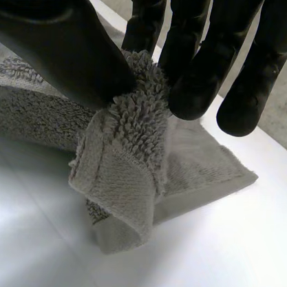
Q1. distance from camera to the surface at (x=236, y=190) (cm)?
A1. 33.8 centimeters.

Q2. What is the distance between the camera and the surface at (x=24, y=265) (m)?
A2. 0.161 meters.

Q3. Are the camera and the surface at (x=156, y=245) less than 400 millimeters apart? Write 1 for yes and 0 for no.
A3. 1

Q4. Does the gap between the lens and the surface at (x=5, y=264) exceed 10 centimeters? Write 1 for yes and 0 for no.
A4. 1

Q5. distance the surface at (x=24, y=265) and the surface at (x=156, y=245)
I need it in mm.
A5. 101 millimeters.

